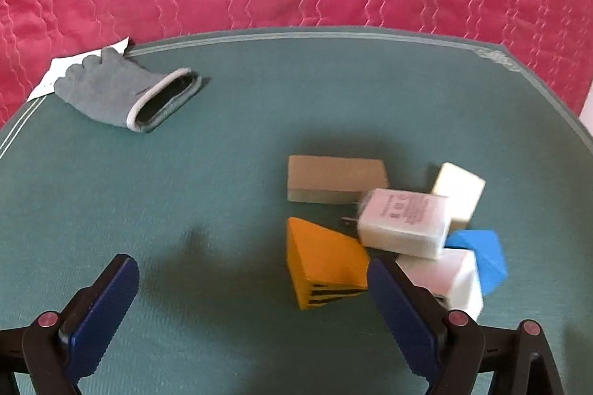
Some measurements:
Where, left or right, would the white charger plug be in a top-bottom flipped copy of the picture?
right
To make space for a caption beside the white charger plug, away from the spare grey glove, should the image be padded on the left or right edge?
right
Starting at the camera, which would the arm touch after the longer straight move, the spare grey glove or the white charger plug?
the spare grey glove
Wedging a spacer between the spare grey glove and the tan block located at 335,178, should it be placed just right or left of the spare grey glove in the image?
right
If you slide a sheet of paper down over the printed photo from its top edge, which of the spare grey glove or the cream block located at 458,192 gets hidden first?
the spare grey glove
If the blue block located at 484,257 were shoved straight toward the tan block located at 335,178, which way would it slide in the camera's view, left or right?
left
